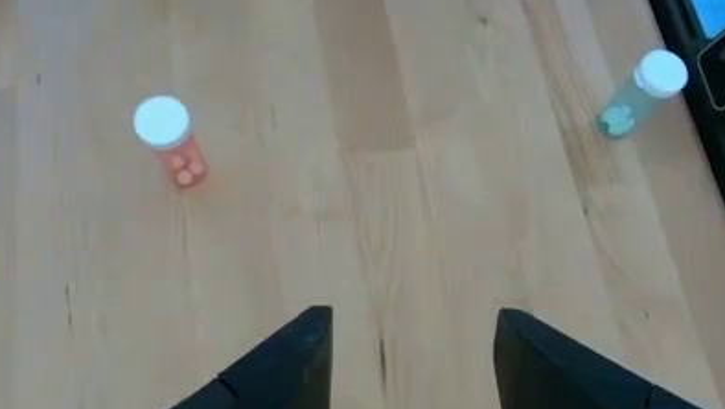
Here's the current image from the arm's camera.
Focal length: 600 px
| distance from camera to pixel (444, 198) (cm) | 36.9 |
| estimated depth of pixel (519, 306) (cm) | 34.9 |
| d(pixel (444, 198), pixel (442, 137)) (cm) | 4.2 |
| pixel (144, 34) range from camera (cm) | 38.8 |
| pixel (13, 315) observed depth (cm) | 31.9 |
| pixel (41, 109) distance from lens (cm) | 36.3 |
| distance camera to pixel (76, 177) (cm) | 35.0 |
